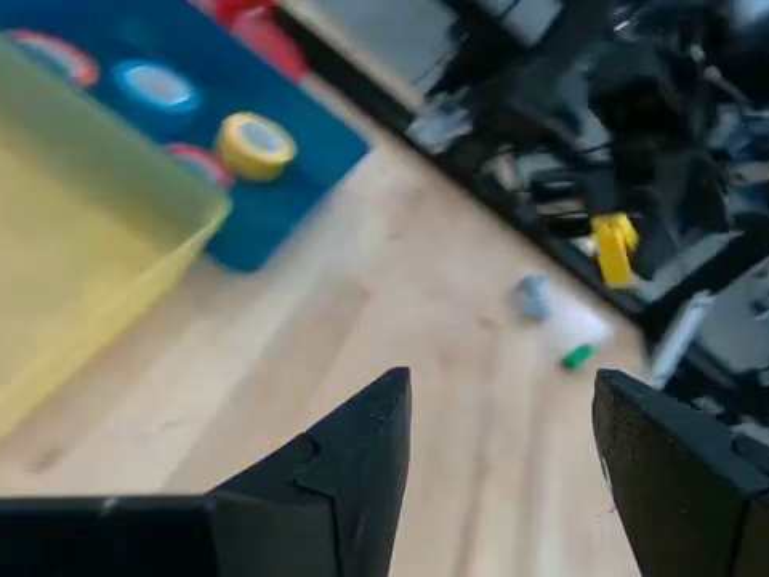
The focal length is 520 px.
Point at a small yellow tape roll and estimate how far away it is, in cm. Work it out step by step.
Position in the image: (257, 149)
Edge pixels: (226, 119), (279, 172)
Size in the image = sqrt((279 - 226)^2 + (172 - 119)^2) = 75 px
True size ≈ 6.2 cm
Distance = focal length * true size / size in the image = 520 * 6.2 / 75 = 43.0 cm
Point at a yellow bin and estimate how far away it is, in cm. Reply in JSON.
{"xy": [79, 221], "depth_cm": 33.5}
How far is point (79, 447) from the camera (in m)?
0.261
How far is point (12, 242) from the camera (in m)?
0.301
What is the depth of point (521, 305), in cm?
59.7
